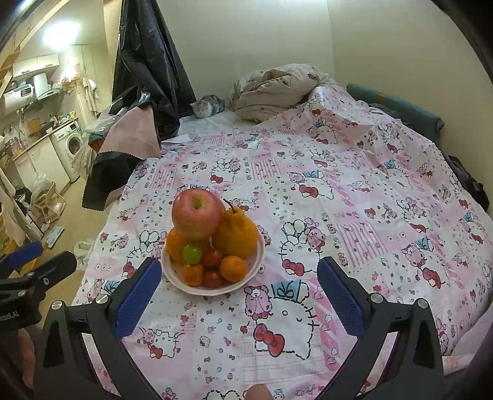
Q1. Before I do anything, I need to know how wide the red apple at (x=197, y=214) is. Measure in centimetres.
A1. 7.8 cm

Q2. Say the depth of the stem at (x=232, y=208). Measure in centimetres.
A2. 31.7 cm

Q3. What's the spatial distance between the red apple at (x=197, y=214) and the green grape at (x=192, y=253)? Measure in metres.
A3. 0.068 m

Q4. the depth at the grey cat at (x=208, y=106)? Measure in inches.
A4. 47.6 in

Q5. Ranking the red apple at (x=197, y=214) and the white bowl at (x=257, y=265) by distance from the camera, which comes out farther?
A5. the white bowl

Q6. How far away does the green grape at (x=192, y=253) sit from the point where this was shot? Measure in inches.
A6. 11.4 in

